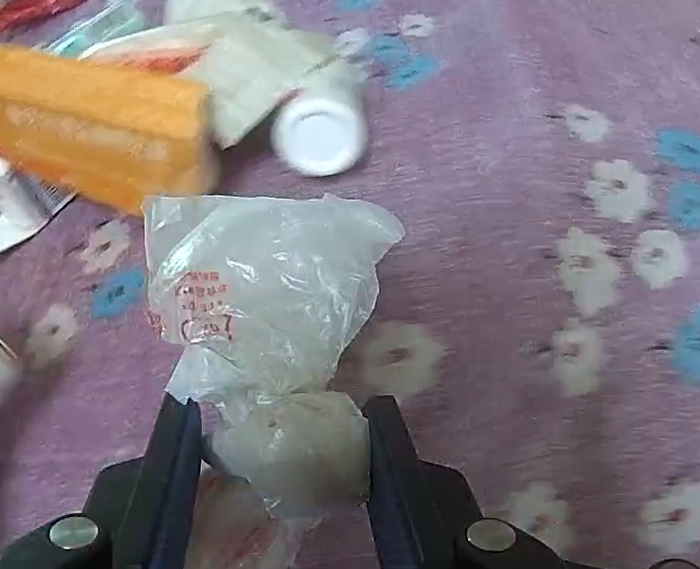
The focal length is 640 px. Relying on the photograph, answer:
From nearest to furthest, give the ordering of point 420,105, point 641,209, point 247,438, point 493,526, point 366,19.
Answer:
point 493,526 → point 247,438 → point 641,209 → point 420,105 → point 366,19

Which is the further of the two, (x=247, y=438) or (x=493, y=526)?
(x=247, y=438)

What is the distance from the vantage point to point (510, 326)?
177 mm

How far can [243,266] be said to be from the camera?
11.9 cm

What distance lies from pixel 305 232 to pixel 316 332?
20mm

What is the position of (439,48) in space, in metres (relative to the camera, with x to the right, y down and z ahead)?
(0.042, -0.106, 0.274)

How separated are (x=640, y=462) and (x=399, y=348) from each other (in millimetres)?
75

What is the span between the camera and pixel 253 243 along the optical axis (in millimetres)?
121

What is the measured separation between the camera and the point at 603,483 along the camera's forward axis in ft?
0.467

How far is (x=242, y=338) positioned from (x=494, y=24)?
224 mm

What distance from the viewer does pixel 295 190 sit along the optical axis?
236mm

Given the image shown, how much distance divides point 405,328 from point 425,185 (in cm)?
5.9

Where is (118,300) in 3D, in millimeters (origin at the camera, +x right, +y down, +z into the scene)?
(-85, 6, 224)

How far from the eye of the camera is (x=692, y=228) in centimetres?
18.0

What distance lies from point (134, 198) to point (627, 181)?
17.8 centimetres

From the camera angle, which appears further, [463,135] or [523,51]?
[523,51]

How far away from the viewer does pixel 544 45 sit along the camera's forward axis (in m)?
0.256

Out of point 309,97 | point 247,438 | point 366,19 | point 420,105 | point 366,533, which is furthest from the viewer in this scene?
point 366,19

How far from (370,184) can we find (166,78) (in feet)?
0.272

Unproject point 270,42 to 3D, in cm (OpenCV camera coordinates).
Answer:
(-2.8, -8.9, 22.2)

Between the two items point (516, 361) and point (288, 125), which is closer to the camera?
point (516, 361)

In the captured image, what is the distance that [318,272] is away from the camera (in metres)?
0.118

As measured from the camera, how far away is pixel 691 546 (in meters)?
0.125
